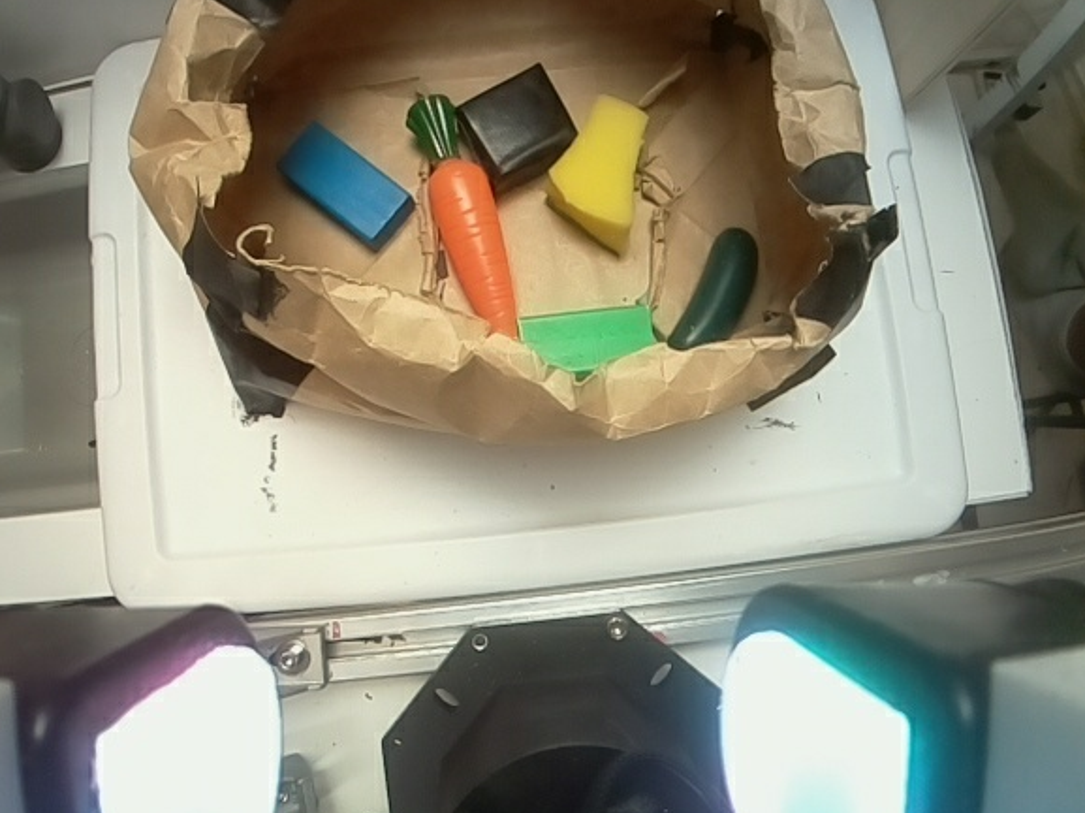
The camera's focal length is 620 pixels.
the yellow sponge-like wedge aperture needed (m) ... 0.037
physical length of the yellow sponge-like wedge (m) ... 0.063
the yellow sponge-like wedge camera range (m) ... 0.283
